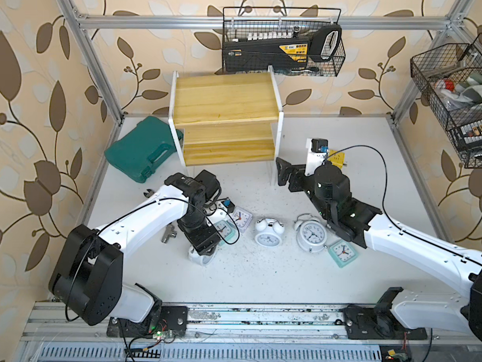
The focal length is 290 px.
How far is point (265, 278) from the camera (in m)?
0.833
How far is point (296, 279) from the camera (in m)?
0.831
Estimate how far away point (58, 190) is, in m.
0.887
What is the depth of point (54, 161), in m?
0.864
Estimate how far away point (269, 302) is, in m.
0.788
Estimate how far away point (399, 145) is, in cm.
116.2
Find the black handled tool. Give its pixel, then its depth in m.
(320, 35), 0.841 m
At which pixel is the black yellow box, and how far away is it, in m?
(253, 54), 0.846 m
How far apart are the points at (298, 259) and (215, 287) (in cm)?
25.2
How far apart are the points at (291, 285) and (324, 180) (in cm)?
40.0
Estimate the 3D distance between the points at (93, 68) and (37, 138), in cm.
36.9
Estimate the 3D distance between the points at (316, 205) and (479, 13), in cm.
78.9
